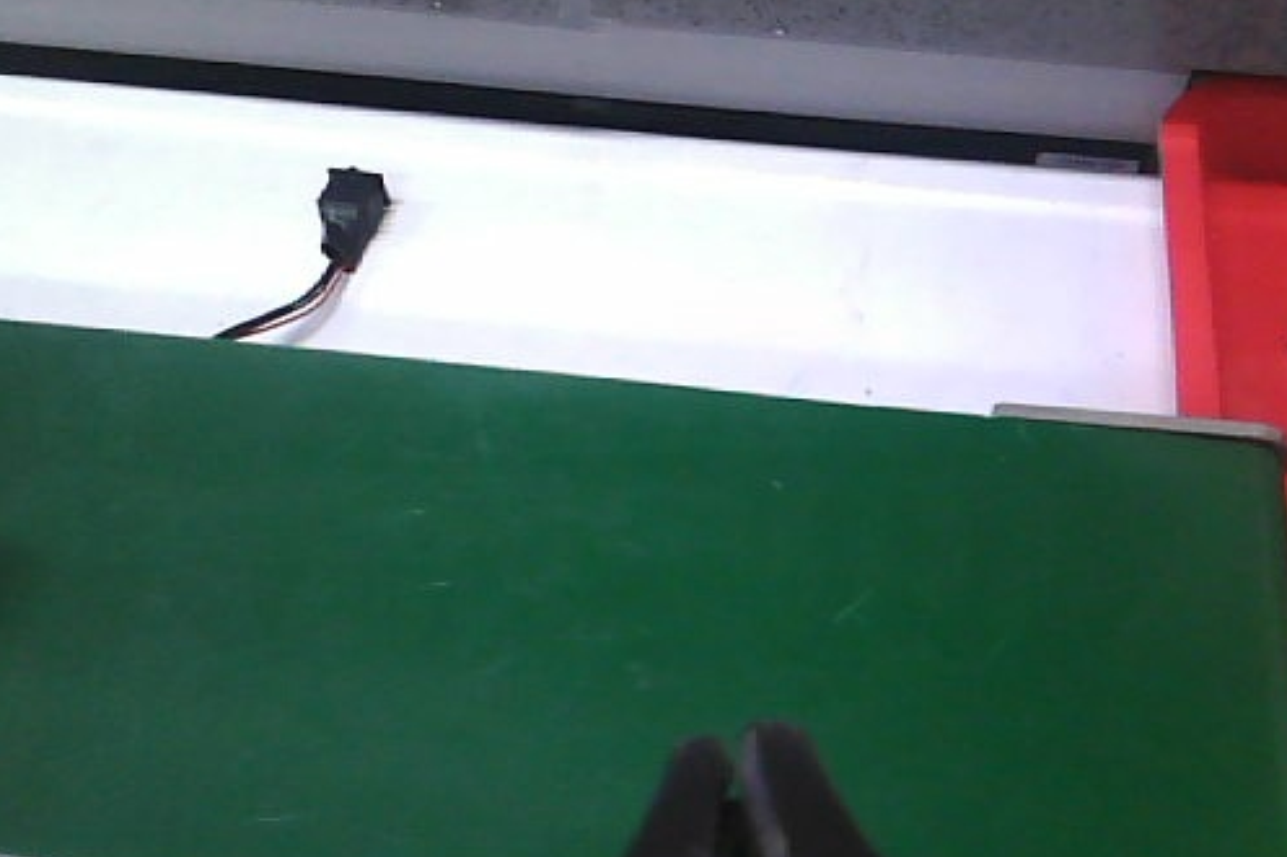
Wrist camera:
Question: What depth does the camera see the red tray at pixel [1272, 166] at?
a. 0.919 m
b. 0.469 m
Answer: b

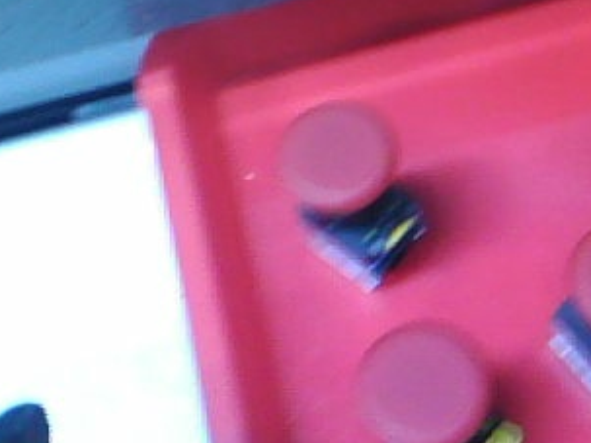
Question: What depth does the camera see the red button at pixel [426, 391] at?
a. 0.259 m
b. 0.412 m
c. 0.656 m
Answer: a

